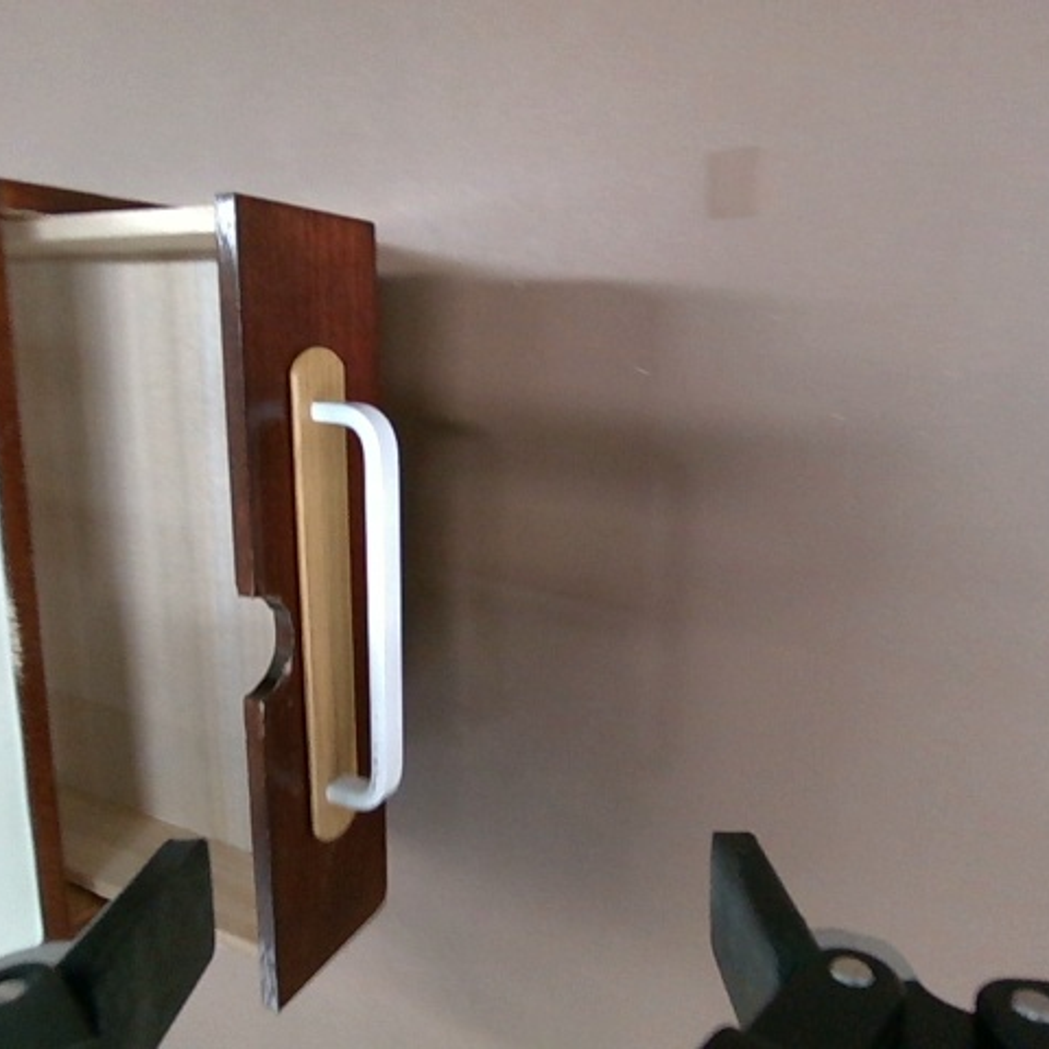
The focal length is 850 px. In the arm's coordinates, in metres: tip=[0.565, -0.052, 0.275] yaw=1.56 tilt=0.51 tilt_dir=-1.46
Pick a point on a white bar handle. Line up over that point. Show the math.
White bar handle: at (374, 604)
Where the gripper would land: (772, 531)
Gap right in the image ≈ -0.111 m
Gap up in the image ≈ -0.007 m
Image right, in the arm's axes = (cos(yaw), sin(yaw)) = (cos(1.56), sin(1.56)) = (0.011, 1.000)
Image up, in the arm's axes = (-sin(yaw), cos(yaw)) = (-1.000, 0.011)
Move = gap right × image right + gap up × image up = -0.111 × (0.011, 1.000) + (-0.007) × (-1.000, 0.011) = (0.006, -0.111) m
Target = tip + move = (0.565, -0.052) + (0.006, -0.111) = (0.571, -0.163) m
Distance to move = √(0.006² + (-0.111)²) = 0.111 m
Lined up to begin with (within 0.02 m)? 0.111 ≥ 0.02, so no
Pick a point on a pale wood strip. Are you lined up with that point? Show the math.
Pale wood strip: at (322, 591)
Where the gripper would land: (772, 531)
Gap right in the image ≈ -0.129 m
Gap up in the image ≈ -0.002 m
Image right, in the arm's axes = (cos(yaw), sin(yaw)) = (cos(1.56), sin(1.56)) = (0.011, 1.000)
Image up, in the arm's axes = (-sin(yaw), cos(yaw)) = (-1.000, 0.011)
Move = gap right × image right + gap up × image up = -0.129 × (0.011, 1.000) + (-0.002) × (-1.000, 0.011) = (0.001, -0.129) m
Target = tip + move = (0.565, -0.052) + (0.001, -0.129) = (0.566, -0.181) m
Distance to move = √(0.001² + (-0.129)²) = 0.129 m
Lined up (within 0.02 m)? 0.129 ≥ 0.02, so no
